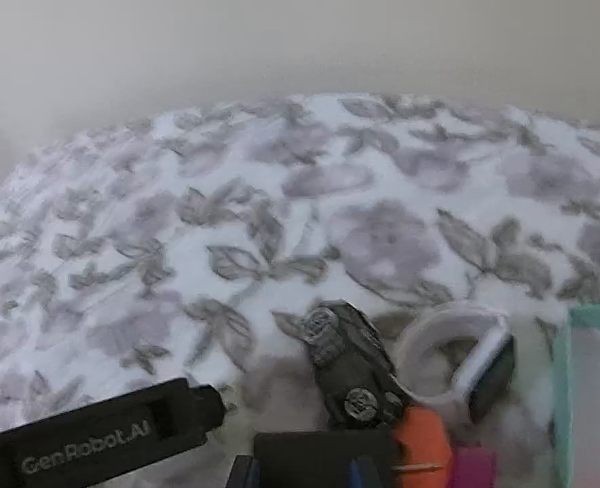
Which object has the greater depth, the point at column 176, row 115 or the point at column 431, row 282? Reply in plain English.
From the camera's viewpoint, the farther of the point at column 176, row 115 and the point at column 431, row 282 is the point at column 176, row 115.

Estimate how far from the lens the point at column 419, row 268 is. Measure in metres. A rough figure will do. Reply in plain English.
The distance between the lens and the point at column 419, row 268 is 0.22 m.

In this image, which is closer: the point at column 59, row 470 or the point at column 457, row 39? Reply in plain English.
From the camera's viewpoint, the closer of the point at column 59, row 470 and the point at column 457, row 39 is the point at column 59, row 470.

The point at column 96, row 73 is further than the point at column 262, row 162 by how much, in metres? A rough figure will do. Reply in plain English.
Taking the point at column 262, row 162 as the reference, the point at column 96, row 73 is farther away by 0.20 m.

